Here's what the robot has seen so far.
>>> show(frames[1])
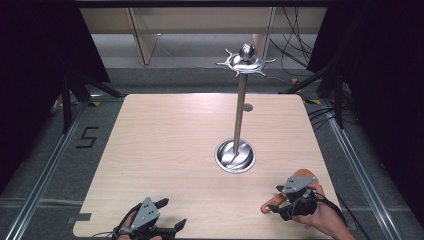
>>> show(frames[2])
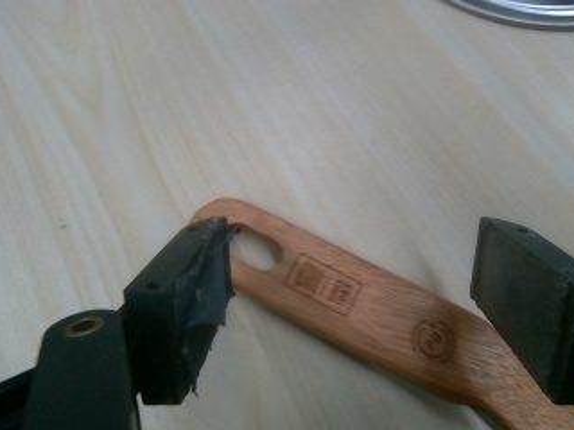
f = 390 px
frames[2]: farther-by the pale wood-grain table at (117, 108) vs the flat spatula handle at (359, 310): 4.1 cm
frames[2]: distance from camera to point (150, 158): 14.0 cm
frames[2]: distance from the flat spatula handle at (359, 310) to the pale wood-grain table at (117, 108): 11.3 cm
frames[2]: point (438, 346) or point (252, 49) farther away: point (252, 49)
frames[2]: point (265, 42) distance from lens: 15.8 cm
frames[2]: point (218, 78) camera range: 15.2 cm
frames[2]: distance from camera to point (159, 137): 14.3 cm
